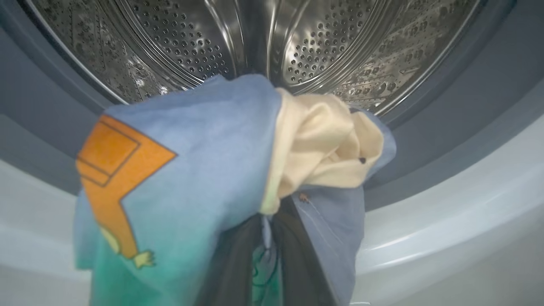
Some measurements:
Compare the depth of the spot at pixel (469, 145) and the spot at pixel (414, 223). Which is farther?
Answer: The spot at pixel (414, 223)
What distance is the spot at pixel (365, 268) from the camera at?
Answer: 181 mm
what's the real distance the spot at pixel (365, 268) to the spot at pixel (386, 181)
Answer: 102 mm
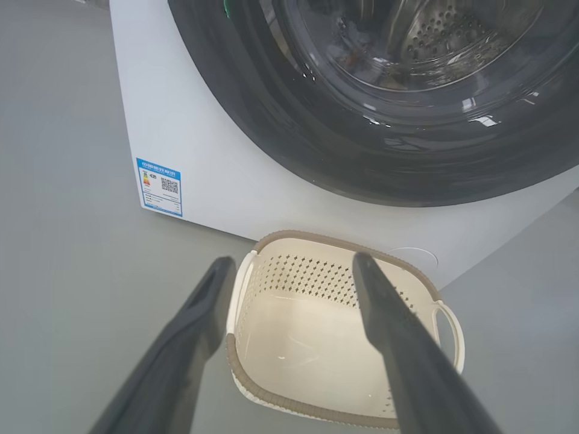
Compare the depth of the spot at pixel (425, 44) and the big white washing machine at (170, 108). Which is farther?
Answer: The big white washing machine at (170, 108)
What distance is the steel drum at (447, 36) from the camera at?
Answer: 280 mm
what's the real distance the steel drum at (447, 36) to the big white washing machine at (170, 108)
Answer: 310 mm
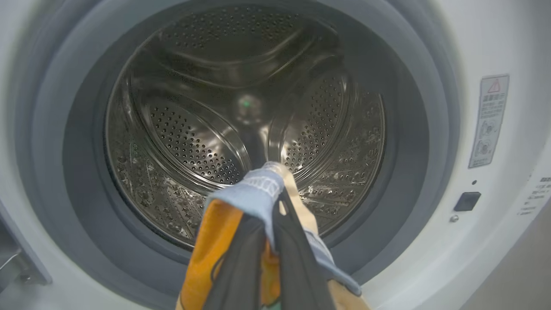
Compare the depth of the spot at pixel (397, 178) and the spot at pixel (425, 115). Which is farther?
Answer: The spot at pixel (397, 178)
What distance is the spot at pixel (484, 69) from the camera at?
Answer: 121 mm
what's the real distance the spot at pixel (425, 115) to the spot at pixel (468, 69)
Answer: 34 mm
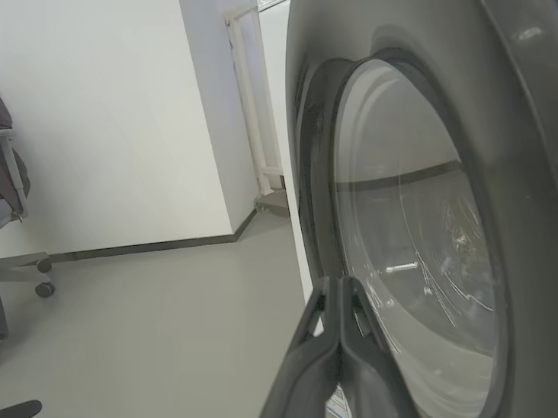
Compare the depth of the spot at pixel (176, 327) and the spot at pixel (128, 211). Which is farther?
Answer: The spot at pixel (128, 211)
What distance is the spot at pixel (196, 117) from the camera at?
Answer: 1569 mm
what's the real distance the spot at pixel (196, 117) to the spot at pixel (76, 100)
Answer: 504 mm
